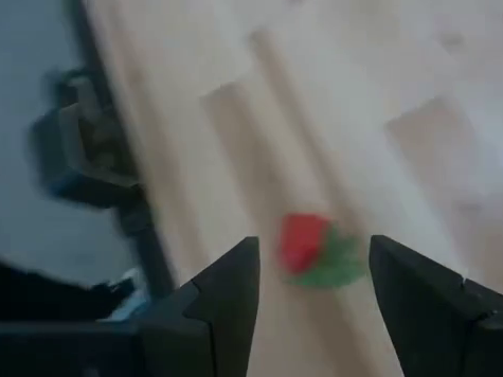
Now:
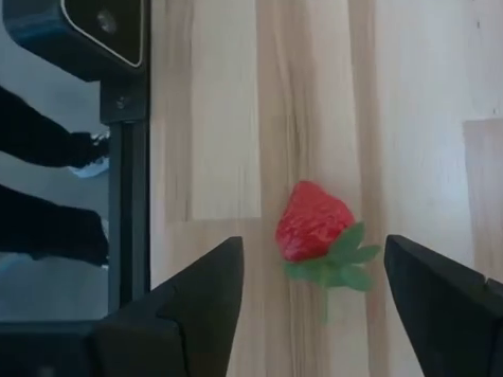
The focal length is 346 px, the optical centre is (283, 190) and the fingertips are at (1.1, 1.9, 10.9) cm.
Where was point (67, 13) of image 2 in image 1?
[79, 164]
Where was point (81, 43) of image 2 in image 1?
[92, 182]
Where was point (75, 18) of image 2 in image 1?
[85, 167]
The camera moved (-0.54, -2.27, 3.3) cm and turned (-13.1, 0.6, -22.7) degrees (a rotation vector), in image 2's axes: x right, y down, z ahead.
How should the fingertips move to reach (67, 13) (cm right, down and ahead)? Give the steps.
Match in image 1: (79, 164)
Lens distortion: small
With the camera's turn undone = (79, 164) rotated by (13.1, -0.6, 22.7) degrees = (103, -3)
Parallax in x = 103 − 67 = 36 px
Pixels from centre = 103 − 283 = -180 px
Depth = (focal length × move right − pixels from centre × move ahead) ÷ parallax = (346 × (-0.54) − (-180) × 3.3) ÷ 36 = (-186.84 − (-594)) ÷ 36 = 407.16 ÷ 36 = 11.3 cm
Right of the camera ≈ -7.2 cm
Down from the camera ≈ -5.9 cm
Offset = (right, down, depth) − fingertips = (-7.2, -5.9, 11.3) − (1.1, 1.9, 10.9) = (-8.3, -7.8, 0.4) cm
Between the fingers? no
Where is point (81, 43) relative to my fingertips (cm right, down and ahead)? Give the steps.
Match in image 1: (92, 182)
Lens distortion: small
With the camera's turn undone = (92, 182) rotated by (13.1, -0.6, 22.7) degrees = (111, 23)
Parallax in x = 111 − 81 = 30 px
Pixels from centre = 111 − 283 = -172 px
Depth = (focal length × move right − pixels from centre × move ahead) ÷ parallax = (346 × (-0.54) − (-172) × 3.3) ÷ 30 = (-186.84 − (-567.6)) ÷ 30 = 380.76 ÷ 30 = 12.7 cm
Right of the camera = (x − centre x) × depth ÷ focal length = (81 − 283) × 12.7 ÷ 346 = -7.4 cm
Down from the camera = (y − centre y) × depth ÷ focal length = (43 − 190) × 12.7 ÷ 346 = -5.4 cm
Offset = (right, down, depth) − fingertips = (-7.4, -5.4, 12.7) − (1.1, 1.9, 10.9) = (-8.5, -7.3, 1.8) cm
Between the fingers? no
